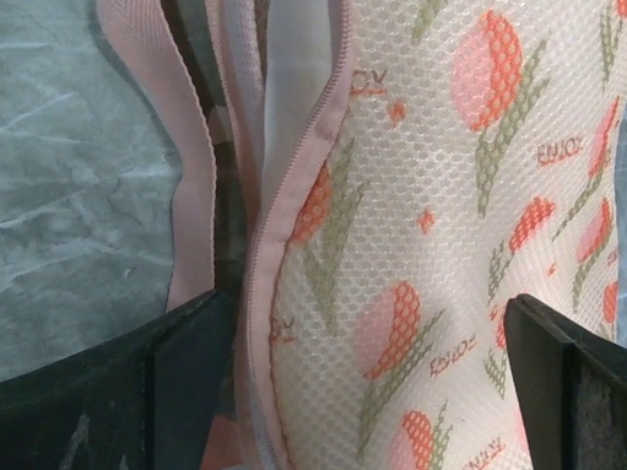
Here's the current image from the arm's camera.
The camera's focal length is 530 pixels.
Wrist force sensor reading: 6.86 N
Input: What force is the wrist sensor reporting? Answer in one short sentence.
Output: The wrist sensor is reporting a force of 6.86 N.
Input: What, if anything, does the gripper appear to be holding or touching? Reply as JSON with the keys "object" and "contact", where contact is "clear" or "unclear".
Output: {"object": "patterned fabric item between the fingers", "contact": "unclear"}
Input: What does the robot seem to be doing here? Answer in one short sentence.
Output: It seems to be handling a printed fabric bag.
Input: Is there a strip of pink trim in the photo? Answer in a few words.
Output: Yes, there is.
Input: distance between the spot at column 33, row 401 and the pink zip edging seen at column 282, row 205? A rough figure will do.
Output: about 8 centimetres
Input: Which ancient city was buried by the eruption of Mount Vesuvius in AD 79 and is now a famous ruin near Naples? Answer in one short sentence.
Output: The city was Pompeii.
Input: the depth at the spot at column 502, row 344? A rough figure will do.
Output: about 19 centimetres
Input: Along the viewing direction, how far away is the bag seen at column 437, row 253? A rough figure will do.
Output: about 16 centimetres
Input: distance from camera to the pink zip edging seen at column 282, row 205? A rough figure will do.
Output: about 14 centimetres
